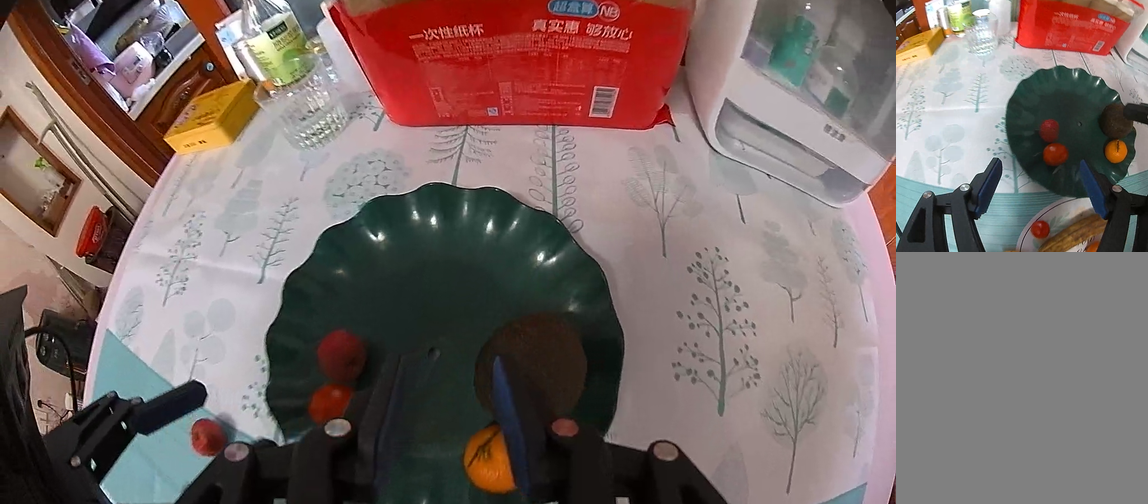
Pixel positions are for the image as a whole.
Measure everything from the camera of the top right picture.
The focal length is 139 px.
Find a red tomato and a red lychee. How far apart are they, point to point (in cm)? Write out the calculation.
Red tomato: at (1055, 154), depth ≈ 18.5 cm
Red lychee: at (1049, 130), depth ≈ 19.4 cm
Gap across the image ≈ 3.3 cm
Depth gap = 19.4 - 18.5 = 0.9 cm
Distance = √(gap across the image² + depth gap²) = √(3.3² + 0.9²) = 3.4 cm
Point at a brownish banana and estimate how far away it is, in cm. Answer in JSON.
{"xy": [1072, 234], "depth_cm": 14.2}
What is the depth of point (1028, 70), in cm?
28.0
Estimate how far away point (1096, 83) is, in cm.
26.7
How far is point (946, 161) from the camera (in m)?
0.181
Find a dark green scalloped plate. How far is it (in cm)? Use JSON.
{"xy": [1062, 98], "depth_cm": 25.2}
